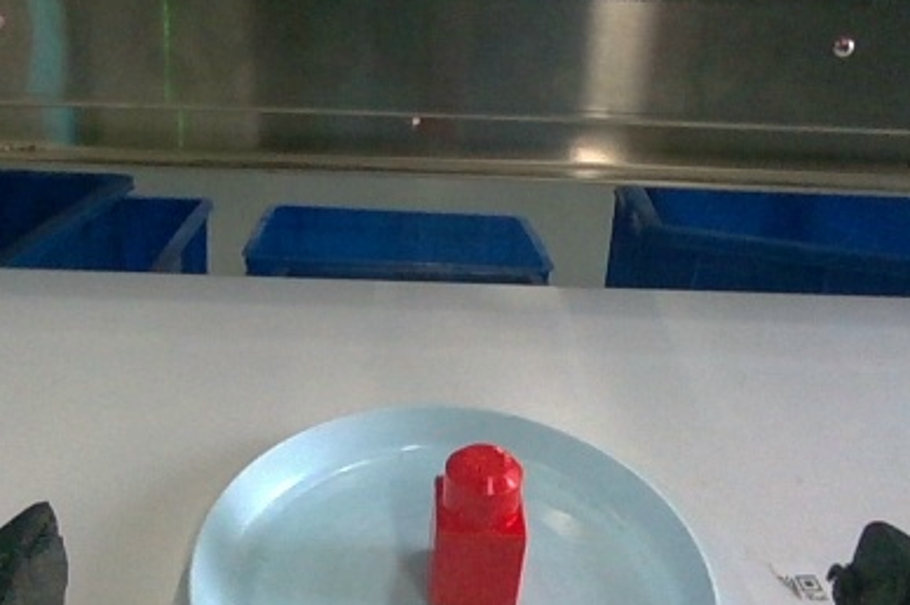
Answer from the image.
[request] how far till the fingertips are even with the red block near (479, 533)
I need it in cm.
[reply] 16 centimetres
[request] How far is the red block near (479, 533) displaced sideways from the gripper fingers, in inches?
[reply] right: 1 inch
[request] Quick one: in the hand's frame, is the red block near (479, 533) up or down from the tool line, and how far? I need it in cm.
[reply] down: 15 centimetres
